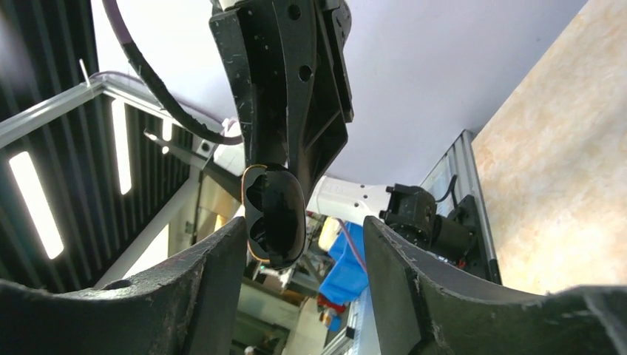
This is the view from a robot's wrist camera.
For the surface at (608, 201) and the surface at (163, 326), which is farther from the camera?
the surface at (608, 201)
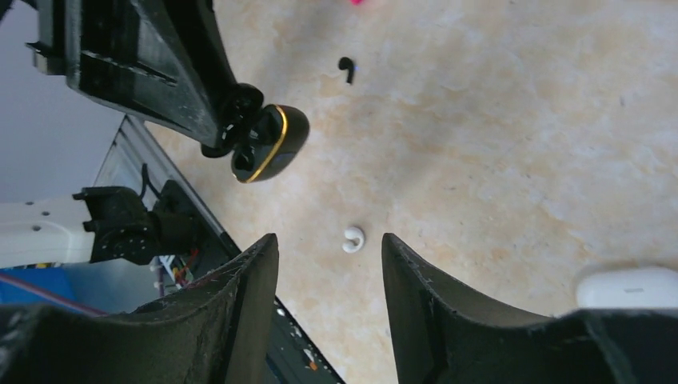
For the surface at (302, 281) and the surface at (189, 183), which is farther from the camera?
the surface at (189, 183)
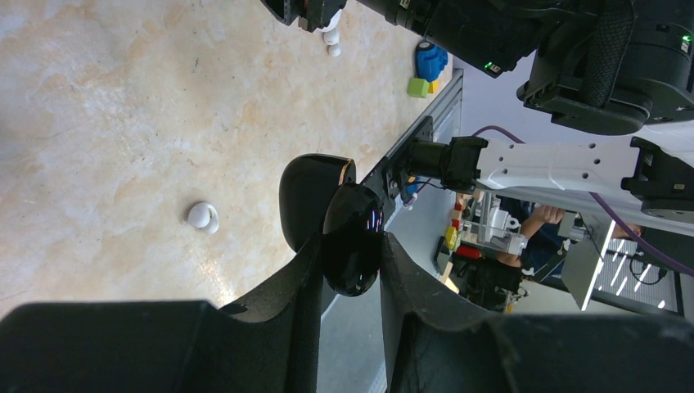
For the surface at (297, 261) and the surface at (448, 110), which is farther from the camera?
the surface at (448, 110)
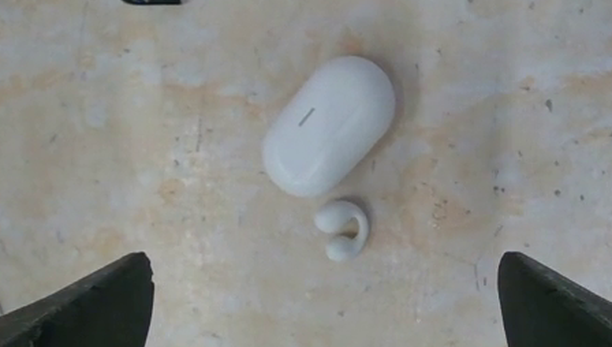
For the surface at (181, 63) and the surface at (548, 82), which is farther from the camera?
the surface at (181, 63)
